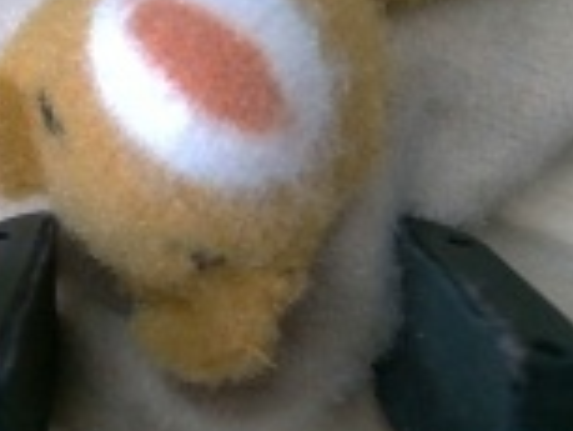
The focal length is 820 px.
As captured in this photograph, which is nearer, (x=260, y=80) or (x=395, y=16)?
(x=260, y=80)

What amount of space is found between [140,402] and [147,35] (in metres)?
0.044

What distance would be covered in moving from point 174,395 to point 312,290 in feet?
0.071

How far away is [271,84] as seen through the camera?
71 mm

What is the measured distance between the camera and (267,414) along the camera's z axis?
0.101 meters

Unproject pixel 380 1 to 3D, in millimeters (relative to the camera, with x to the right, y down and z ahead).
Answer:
(9, -23, 90)

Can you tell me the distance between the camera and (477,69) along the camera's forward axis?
101 mm

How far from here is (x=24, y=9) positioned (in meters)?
0.101

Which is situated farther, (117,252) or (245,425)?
(245,425)

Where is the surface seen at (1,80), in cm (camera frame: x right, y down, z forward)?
(-3.0, -1.4, 8.2)

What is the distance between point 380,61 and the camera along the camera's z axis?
0.079 meters

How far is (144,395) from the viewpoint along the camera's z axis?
0.308 feet

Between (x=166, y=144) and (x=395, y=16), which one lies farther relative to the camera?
(x=395, y=16)

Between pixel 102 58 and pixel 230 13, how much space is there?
12 millimetres

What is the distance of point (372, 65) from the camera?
7.7 cm

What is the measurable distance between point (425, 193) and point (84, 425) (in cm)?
4.8

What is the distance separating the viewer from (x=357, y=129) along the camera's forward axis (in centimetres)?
7.6

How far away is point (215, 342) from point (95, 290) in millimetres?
14

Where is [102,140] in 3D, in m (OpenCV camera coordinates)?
(-0.017, -0.007, 0.074)

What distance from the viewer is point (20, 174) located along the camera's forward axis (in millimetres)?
84
